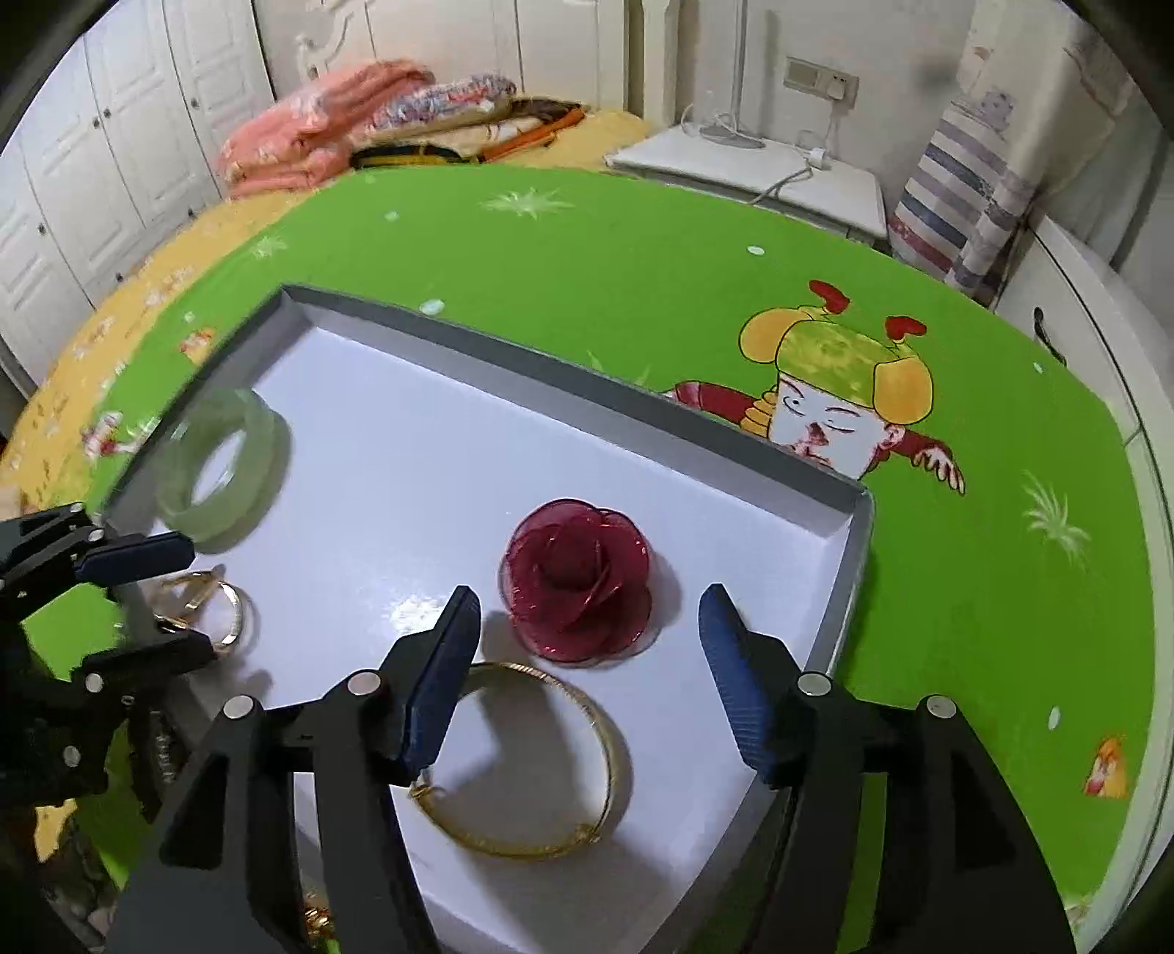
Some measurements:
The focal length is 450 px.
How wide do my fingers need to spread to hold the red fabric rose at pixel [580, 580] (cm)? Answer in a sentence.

The red fabric rose at pixel [580, 580] is approximately 4cm in width.

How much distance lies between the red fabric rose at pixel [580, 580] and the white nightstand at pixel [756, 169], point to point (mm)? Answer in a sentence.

The straight-line distance between the red fabric rose at pixel [580, 580] and the white nightstand at pixel [756, 169] is 898mm.

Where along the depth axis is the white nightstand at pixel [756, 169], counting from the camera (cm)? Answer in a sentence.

The camera sees the white nightstand at pixel [756, 169] at a depth of 67cm.

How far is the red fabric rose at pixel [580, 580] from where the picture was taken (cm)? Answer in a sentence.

The z-distance from the camera to the red fabric rose at pixel [580, 580] is 12cm.

